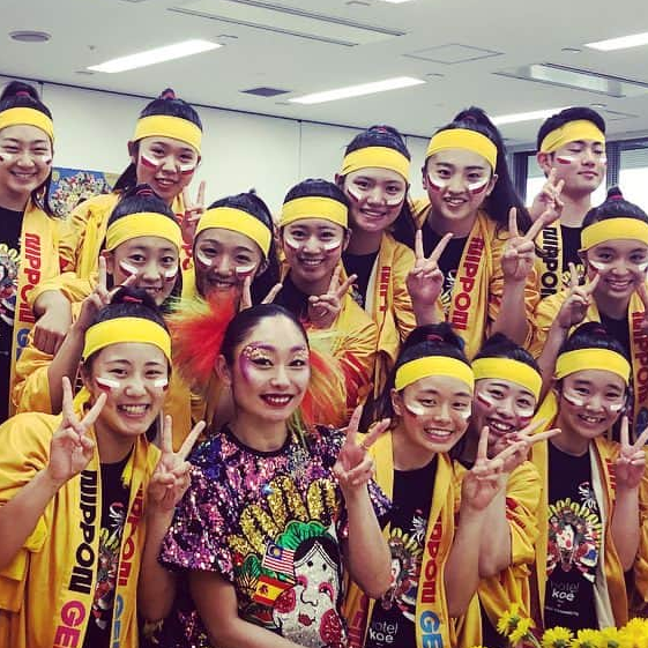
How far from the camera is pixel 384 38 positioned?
9.56m

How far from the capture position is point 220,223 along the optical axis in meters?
3.19

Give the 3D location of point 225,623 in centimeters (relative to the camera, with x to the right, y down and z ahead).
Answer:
(-21, 64, 264)

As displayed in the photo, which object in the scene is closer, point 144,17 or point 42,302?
point 42,302

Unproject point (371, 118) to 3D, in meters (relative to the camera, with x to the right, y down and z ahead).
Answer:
(0.49, -2.15, 13.31)

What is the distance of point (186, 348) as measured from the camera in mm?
2898

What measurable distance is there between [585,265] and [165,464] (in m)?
1.93

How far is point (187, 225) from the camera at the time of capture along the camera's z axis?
12.4 ft

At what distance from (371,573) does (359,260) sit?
1187 mm

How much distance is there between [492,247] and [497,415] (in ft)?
2.64

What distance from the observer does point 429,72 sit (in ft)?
35.4

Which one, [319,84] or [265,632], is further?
[319,84]

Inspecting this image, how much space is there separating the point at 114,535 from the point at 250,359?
0.48 metres

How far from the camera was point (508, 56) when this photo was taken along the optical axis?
10161 millimetres

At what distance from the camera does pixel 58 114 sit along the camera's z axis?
11422mm

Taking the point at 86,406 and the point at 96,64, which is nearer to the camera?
the point at 86,406

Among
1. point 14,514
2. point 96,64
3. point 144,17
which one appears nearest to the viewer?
point 14,514

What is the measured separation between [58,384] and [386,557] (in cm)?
85

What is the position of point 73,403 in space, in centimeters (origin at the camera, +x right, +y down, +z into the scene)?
(-53, 17, 260)

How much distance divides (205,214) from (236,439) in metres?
0.79

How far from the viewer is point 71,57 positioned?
10337mm

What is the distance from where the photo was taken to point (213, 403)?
9.95ft

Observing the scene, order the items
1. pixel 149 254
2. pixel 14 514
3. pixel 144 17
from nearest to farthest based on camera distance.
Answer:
pixel 14 514 < pixel 149 254 < pixel 144 17
